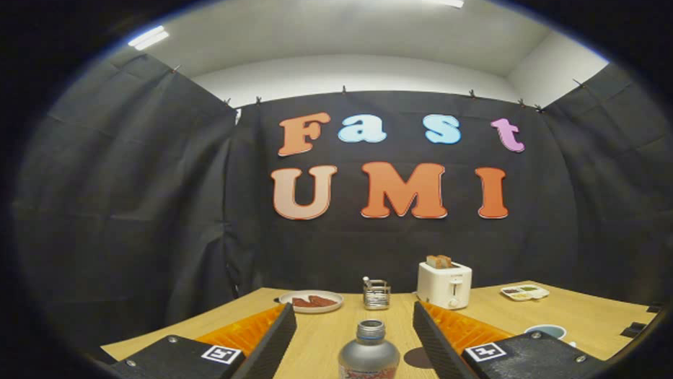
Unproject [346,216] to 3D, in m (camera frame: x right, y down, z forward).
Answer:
(0.038, 0.117, 0.900)

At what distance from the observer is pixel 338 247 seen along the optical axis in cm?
88.0

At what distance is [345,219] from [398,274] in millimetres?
317

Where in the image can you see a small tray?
[523,292]

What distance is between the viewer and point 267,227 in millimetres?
961

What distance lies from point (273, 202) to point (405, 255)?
0.59m

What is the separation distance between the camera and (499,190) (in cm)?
81.4

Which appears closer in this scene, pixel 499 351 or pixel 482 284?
pixel 499 351

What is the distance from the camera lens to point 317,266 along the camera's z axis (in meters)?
0.88

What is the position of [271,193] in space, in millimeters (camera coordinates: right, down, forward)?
(-277, 16, 986)

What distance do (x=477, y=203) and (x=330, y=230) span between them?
60.2 centimetres

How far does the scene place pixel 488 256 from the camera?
76.5 cm

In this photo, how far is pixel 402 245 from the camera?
837 mm

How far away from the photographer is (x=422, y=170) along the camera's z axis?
88.5cm

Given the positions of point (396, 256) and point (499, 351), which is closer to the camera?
point (499, 351)

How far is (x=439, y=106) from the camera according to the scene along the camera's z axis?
0.94 metres

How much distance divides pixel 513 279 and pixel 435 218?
484 mm

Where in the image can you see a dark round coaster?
(419,358)

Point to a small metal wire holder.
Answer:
(375, 292)

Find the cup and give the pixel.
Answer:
(547,330)

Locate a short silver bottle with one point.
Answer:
(368, 364)
